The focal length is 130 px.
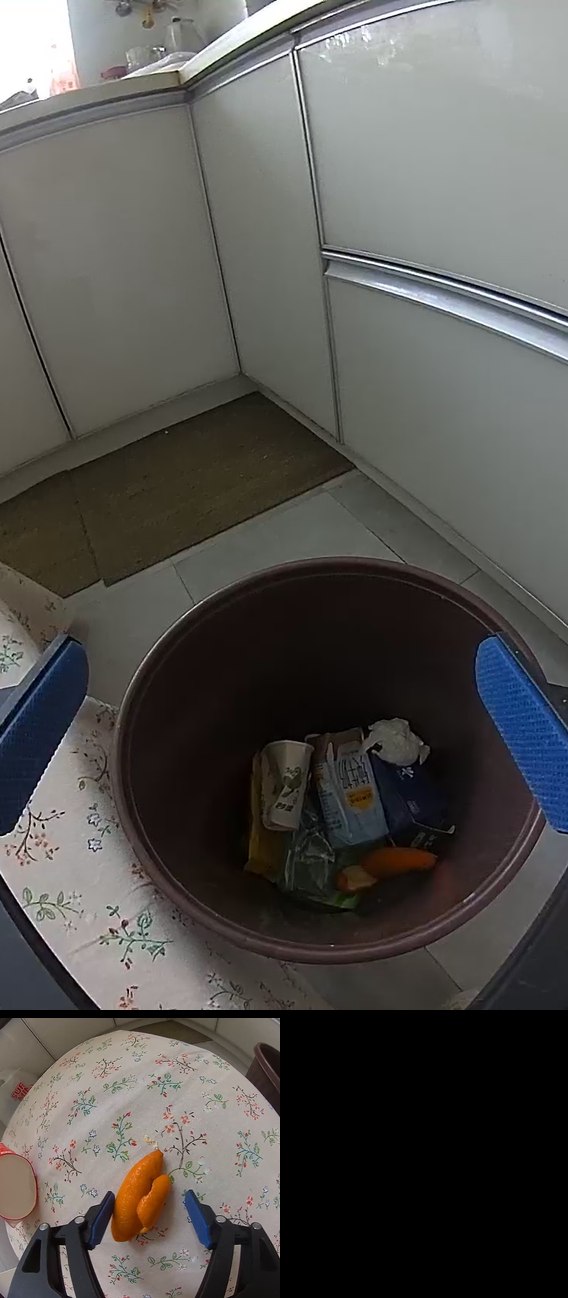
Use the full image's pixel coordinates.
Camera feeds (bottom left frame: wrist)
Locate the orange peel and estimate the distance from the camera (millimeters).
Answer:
(141, 1197), 102 millimeters

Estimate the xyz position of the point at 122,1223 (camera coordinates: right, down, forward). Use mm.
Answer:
(-14, 52, 95)

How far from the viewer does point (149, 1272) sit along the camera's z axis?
4.17 inches

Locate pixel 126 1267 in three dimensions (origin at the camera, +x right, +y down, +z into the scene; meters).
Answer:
(-0.018, 0.122, 0.111)

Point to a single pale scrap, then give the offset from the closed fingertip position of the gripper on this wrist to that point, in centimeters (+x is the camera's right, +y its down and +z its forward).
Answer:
(151, 1142), offset (0.2, -5.3, 0.2)

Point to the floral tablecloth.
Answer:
(131,1082)

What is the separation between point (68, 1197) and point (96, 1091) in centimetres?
13.9

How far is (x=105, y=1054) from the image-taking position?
0.579 ft

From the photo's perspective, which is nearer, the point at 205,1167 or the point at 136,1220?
the point at 136,1220

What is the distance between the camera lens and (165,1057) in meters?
0.154

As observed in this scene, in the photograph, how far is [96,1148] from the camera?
14.1 cm

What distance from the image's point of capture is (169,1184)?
11.2cm

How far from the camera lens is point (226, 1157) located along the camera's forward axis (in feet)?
0.381

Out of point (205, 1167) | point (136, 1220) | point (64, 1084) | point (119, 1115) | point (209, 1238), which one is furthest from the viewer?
point (64, 1084)

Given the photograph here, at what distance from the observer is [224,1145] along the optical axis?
119 millimetres

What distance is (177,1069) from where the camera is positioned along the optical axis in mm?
145

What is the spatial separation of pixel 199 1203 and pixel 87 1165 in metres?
0.117

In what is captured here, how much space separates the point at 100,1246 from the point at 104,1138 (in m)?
0.121

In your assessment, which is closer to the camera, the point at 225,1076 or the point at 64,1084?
the point at 225,1076

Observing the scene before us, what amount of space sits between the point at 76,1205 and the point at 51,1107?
0.159m
